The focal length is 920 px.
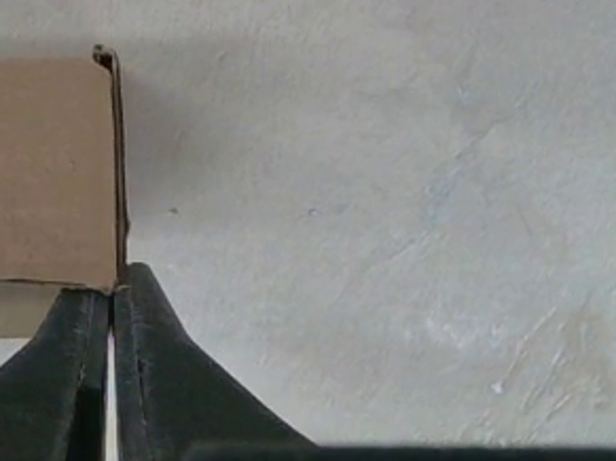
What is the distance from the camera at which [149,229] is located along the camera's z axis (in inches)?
10.19

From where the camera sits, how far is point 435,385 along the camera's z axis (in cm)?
29.1

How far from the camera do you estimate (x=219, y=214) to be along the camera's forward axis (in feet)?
0.859

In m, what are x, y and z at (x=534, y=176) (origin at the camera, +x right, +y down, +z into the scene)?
(0.062, -0.016, 0.279)

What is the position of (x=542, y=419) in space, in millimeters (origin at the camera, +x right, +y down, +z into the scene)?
(69, 57, 301)

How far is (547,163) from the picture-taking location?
27.9 centimetres

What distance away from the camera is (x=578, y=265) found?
289mm

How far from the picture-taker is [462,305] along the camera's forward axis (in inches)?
11.23

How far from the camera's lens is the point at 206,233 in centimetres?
26.3

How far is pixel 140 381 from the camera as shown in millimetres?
95

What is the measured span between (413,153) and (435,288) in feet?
0.135

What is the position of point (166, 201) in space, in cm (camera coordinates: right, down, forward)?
(-4.1, -0.8, 25.8)

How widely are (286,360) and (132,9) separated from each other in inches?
4.41

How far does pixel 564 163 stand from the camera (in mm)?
280
